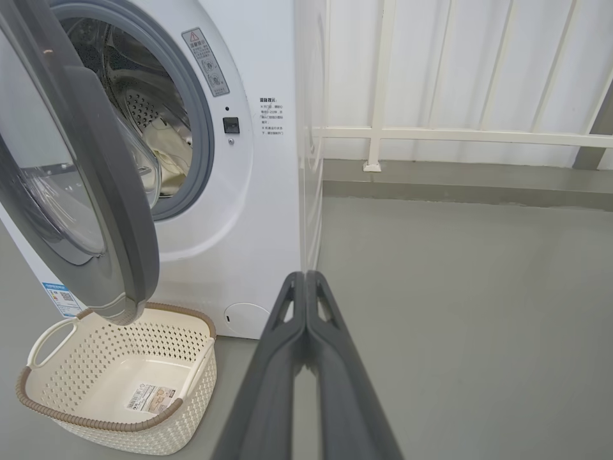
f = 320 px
Compute the norm of the vector from the point at (373, 49) to the steel drum @ (138, 108). In m, please. Number only.

0.784

I'm wondering how far the point at (423, 162) is from the point at (394, 91). In m, please. Number only.

0.347

Between the steel drum @ (138, 108) and the point at (394, 91), which is at greater depth?

point at (394, 91)

Say which is more distant from the camera: the point at (583, 297) or the point at (423, 162).

point at (423, 162)

Distance of the point at (555, 310) from the lens in m? Number only.

0.724

Which is nearest the camera out of the point at (373, 49) and the point at (605, 386)?

point at (605, 386)

